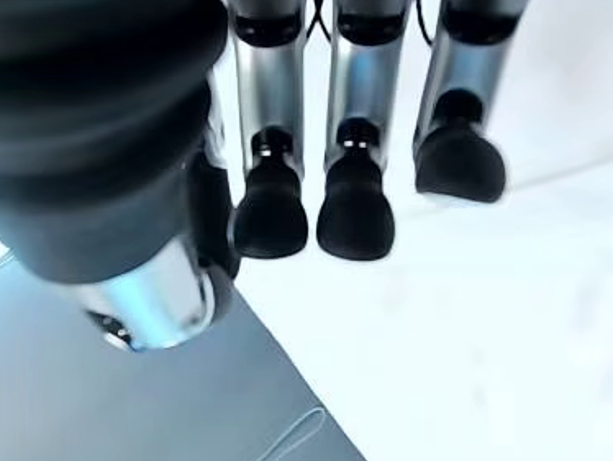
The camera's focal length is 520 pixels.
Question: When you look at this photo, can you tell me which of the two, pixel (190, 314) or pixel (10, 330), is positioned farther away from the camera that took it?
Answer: pixel (10, 330)

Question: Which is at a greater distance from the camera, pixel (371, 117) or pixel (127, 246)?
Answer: pixel (371, 117)

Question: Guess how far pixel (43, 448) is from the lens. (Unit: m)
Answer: 0.915

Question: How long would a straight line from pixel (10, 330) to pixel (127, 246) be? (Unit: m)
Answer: 1.036

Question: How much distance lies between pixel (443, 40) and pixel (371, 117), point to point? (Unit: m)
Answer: 0.027

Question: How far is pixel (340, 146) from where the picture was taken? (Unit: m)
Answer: 0.143

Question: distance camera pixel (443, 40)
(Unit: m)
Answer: 0.127

